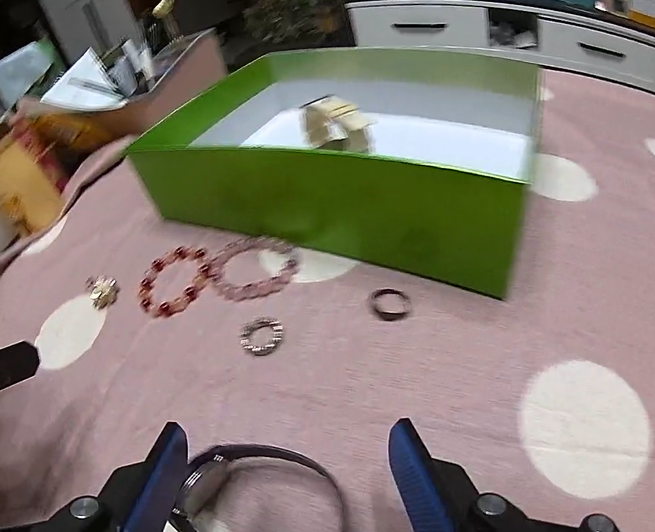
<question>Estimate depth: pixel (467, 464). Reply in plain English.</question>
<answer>Seen from the camera, pixel (467, 464) lies at a depth of 14.5 centimetres.</answer>
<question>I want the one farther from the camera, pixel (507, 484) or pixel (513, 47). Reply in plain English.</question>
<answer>Of the pair pixel (507, 484) and pixel (513, 47), the one farther out is pixel (513, 47).</answer>
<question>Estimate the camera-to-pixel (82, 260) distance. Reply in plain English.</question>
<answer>Looking through the camera, pixel (82, 260) is about 31.0 centimetres away.</answer>
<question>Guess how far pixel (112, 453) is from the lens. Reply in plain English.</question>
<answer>From the viewpoint of this photo, pixel (112, 453) is 17.2 centimetres away.</answer>
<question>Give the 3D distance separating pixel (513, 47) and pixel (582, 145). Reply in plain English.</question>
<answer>Pixel (513, 47) and pixel (582, 145) sit about 159.1 centimetres from each other.</answer>
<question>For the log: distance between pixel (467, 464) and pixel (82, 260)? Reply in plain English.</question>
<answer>Going straight from pixel (467, 464) to pixel (82, 260) covers 33.7 centimetres.</answer>
